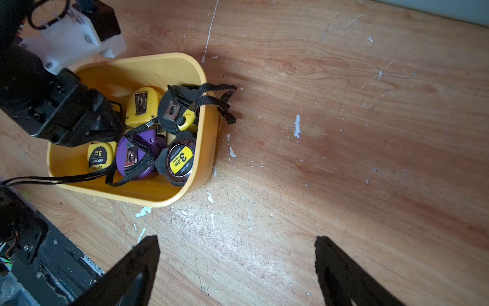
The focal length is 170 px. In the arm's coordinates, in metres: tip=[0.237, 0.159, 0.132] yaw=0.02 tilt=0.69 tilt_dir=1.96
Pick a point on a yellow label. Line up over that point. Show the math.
Yellow label: at (177, 164)
Spot straight below the gripper: (268, 211)
Offset right in the picture ≈ -0.102 m
Offset up in the picture ≈ 0.052 m
Picture right, in the arm's axes = (cos(yaw), sin(yaw)) = (cos(0.02), sin(0.02)) = (1.000, 0.020)
Picture up, in the arm's axes = (-sin(yaw), cos(yaw)) = (-0.020, 1.000)
Move = offset right × picture right + offset up × picture up = -0.102 × (1.000, 0.020) + 0.052 × (-0.020, 1.000) = (-0.103, 0.050) m
Goal = tip + move = (0.237, 0.159) + (-0.103, 0.050) = (0.134, 0.209) m
Length of the move = √((-0.103)² + 0.050²) = 0.114 m
Lined up to begin with (within 0.02 m)? 0.114 ≥ 0.02, so no
